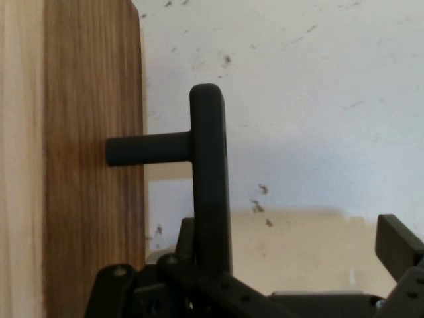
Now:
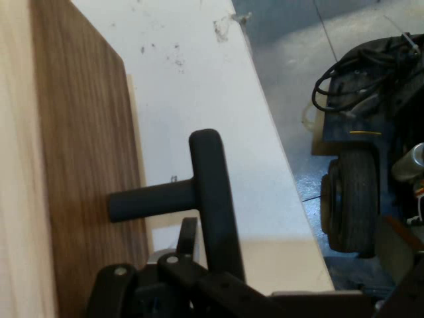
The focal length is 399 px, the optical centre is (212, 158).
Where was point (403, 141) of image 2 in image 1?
out of view
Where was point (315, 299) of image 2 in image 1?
on the gripper
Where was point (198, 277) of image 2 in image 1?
on the gripper
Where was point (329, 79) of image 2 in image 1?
out of view
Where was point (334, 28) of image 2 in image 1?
out of view
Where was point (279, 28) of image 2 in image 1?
out of view
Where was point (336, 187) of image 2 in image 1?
out of view
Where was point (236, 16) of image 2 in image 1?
out of view
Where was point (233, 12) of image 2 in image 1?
out of view
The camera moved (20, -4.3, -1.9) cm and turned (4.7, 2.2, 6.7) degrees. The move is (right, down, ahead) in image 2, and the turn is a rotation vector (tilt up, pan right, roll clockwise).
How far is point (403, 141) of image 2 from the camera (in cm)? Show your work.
Same point in image 1: out of view, so can't triangulate
Depth ≈ 60.7 cm
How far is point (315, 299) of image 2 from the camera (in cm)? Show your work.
Same point in image 1: it moves with the camera, so can't triangulate
Depth ≈ 10.9 cm
